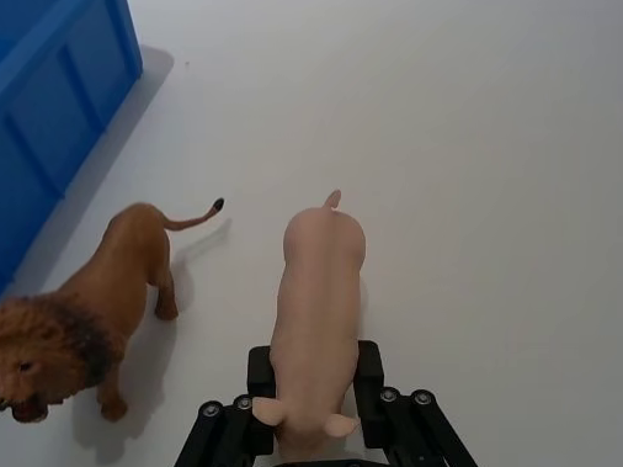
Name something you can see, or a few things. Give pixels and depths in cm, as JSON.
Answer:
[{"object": "pig doll", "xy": [320, 275], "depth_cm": 15.7}]

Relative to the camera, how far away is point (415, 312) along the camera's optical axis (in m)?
0.21

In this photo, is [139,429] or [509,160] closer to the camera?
[139,429]

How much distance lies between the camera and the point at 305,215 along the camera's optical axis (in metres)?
0.17

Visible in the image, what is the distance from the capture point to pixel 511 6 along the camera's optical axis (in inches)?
13.60

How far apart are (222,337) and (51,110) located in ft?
0.41

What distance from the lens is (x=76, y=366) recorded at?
0.13 meters

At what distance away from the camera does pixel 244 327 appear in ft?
0.66

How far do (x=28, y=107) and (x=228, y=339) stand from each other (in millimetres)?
125

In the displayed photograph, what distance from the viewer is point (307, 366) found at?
5.99 inches

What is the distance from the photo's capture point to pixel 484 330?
0.20m

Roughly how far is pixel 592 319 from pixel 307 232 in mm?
134

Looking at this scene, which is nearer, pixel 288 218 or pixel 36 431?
pixel 36 431

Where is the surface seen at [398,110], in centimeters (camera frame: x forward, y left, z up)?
(28.0, -5.0, 7.1)

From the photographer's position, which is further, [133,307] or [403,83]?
[403,83]

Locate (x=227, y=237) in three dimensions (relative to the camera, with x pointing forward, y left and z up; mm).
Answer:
(225, 39, -2)

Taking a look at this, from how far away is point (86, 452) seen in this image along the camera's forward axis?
169 mm

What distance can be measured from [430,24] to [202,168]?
0.19 meters
